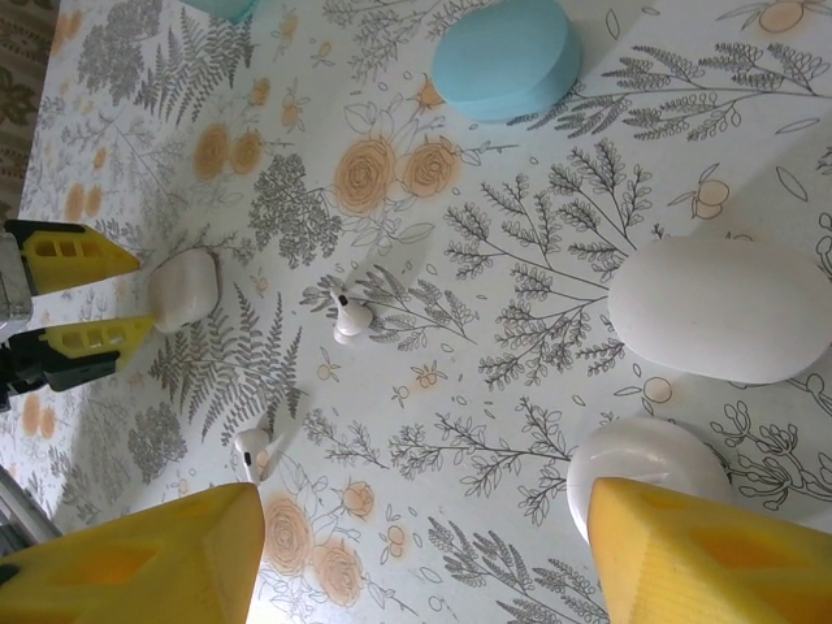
Of the earbud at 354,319 and the oval white case at 735,311, which is farther away from the fingertips on the gripper? Answer: The earbud
Which way along the image's horizontal axis does the earbud need to go to meet the pale blue case at 507,61? Reply with left or right. Answer: Right
Judging by the image, which way, down or up, should the oval white case at 735,311 go to reach the pale blue case at 507,61? Answer: Up
